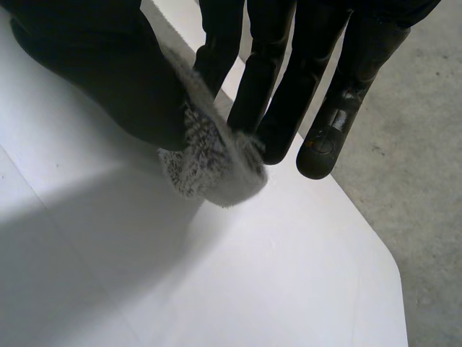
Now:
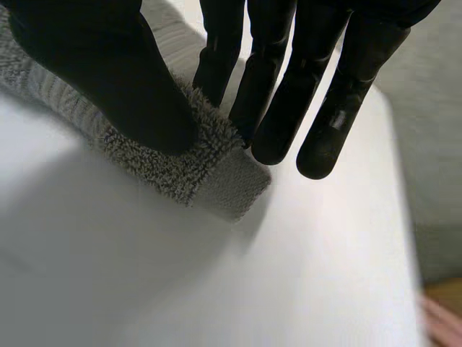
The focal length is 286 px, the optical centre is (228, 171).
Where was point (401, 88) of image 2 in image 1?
[414, 258]
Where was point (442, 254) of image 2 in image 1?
out of view
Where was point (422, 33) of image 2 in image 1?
[439, 217]
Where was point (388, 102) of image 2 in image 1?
[399, 266]
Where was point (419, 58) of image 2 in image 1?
[434, 236]
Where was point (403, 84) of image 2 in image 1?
[416, 255]
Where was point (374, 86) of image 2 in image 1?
[387, 248]
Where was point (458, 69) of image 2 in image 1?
out of view
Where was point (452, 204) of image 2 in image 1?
out of view
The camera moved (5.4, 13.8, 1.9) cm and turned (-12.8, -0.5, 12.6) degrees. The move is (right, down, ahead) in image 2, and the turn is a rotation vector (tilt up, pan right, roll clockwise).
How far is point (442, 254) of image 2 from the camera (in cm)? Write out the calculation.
In image 1: out of view, so can't triangulate
Depth by eye ~ 80.1 cm
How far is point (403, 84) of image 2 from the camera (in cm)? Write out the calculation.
In image 1: (416, 255)
Lens distortion: small
With the camera's turn undone = (416, 255) rotated by (12.8, 0.5, -12.6) degrees = (422, 148)
Shift in y = 148 - 84 = 64 px
Pixels from centre = 148 - 171 = -23 px
Depth = (focal length * move down - pixels from centre * move ahead) / shift = (286 * 13.8 - (-23) * 1.9) / 64 = (3946.8 - (-43.7)) / 64 = 3990.5 / 64 = 62.4 cm
